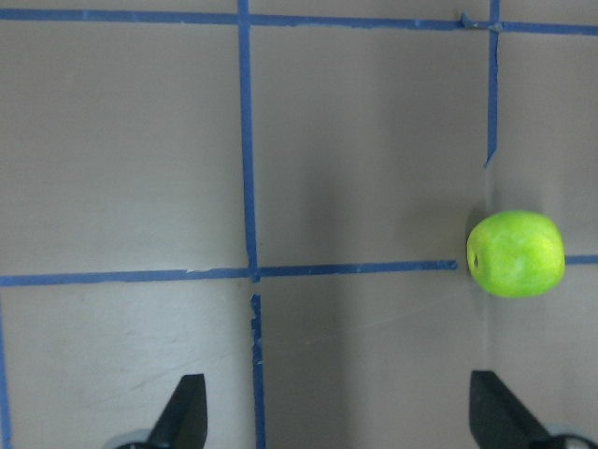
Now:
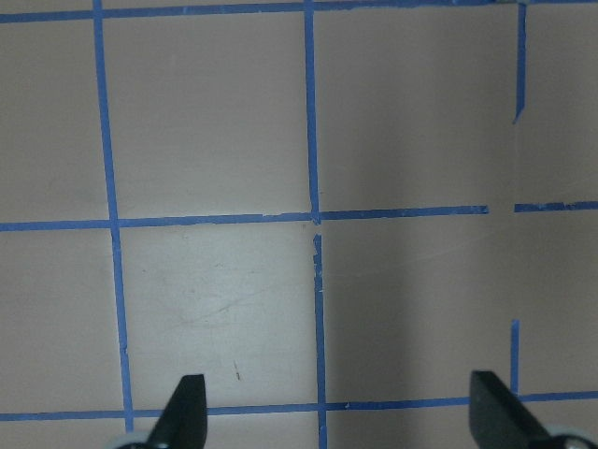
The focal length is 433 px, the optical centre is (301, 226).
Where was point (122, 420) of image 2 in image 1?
out of view
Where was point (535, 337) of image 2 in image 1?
hidden
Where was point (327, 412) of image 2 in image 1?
out of view
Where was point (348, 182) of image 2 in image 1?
[292, 232]
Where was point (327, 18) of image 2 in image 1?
[266, 35]
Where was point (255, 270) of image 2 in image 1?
[177, 339]
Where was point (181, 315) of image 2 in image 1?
[82, 397]
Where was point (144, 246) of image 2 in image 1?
[34, 310]
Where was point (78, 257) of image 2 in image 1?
out of view
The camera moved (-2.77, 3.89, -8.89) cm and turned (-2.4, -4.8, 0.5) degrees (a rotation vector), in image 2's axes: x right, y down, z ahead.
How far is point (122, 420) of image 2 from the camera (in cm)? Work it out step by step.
Match in image 1: out of view, so can't triangulate
Depth ≈ 54.3 cm
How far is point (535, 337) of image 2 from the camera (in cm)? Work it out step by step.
Match in image 1: hidden, so can't triangulate
Depth ≈ 53.4 cm
